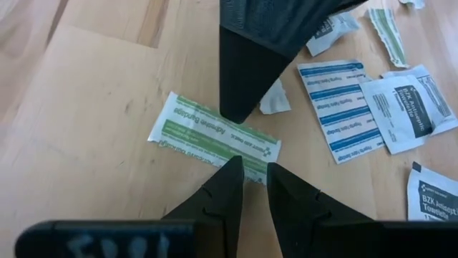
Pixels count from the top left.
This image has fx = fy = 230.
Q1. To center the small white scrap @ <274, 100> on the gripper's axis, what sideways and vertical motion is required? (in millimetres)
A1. right 14mm, up 27mm

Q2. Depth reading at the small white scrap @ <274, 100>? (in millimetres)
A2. 129mm

